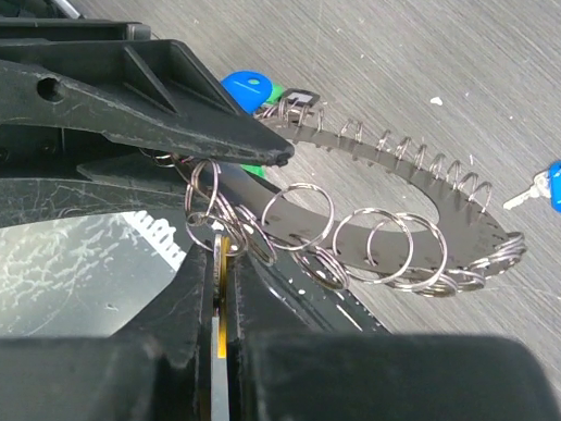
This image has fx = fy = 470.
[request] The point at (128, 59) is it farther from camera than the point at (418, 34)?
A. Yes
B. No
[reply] B
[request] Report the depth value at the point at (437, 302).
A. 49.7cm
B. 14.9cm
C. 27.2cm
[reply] A
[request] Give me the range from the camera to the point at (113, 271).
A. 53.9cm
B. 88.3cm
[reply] A
